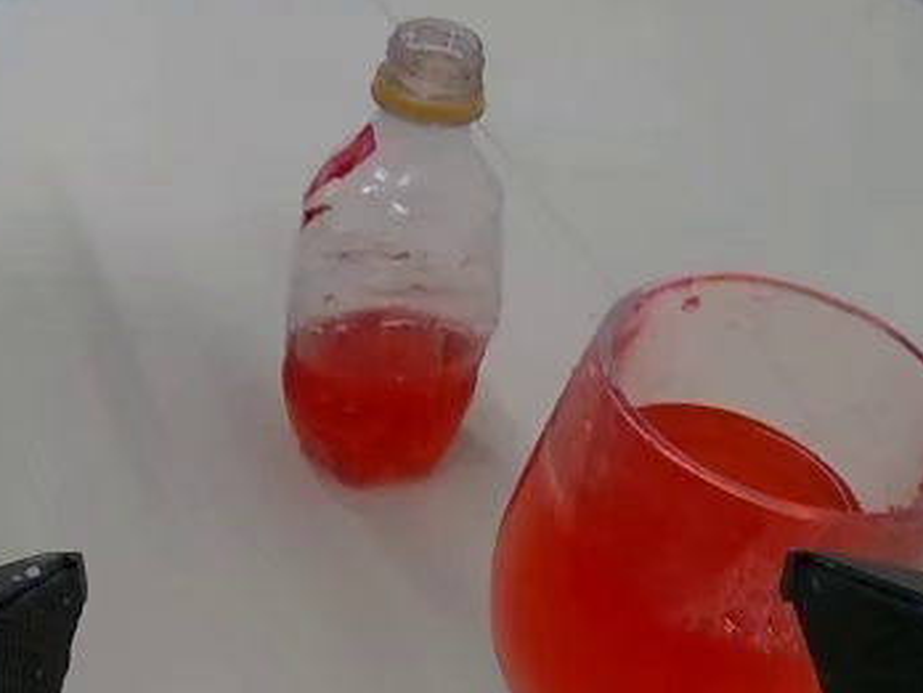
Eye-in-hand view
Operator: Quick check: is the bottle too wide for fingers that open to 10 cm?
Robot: no
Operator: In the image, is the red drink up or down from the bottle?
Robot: down
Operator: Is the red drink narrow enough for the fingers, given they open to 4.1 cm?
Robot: no
